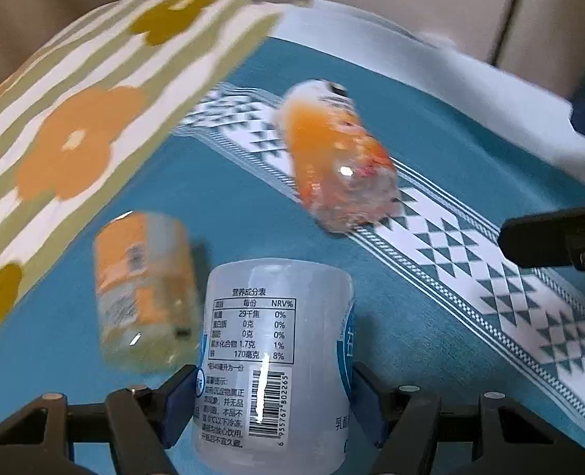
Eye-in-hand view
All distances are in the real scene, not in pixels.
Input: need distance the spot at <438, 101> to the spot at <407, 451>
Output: From the spot at <438, 101> to the spot at <407, 451> it is 276 millimeters.
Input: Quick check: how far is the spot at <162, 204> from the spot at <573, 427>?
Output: The distance from the spot at <162, 204> to the spot at <573, 427> is 311 millimeters.
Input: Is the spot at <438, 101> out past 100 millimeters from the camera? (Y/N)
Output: Y.
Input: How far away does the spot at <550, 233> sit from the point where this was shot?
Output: In this image, the depth of the spot at <550, 233> is roughly 103 millimeters.
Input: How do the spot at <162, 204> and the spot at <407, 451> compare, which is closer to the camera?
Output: Comparing the spot at <162, 204> and the spot at <407, 451>, the smaller distance from the camera belongs to the spot at <407, 451>.
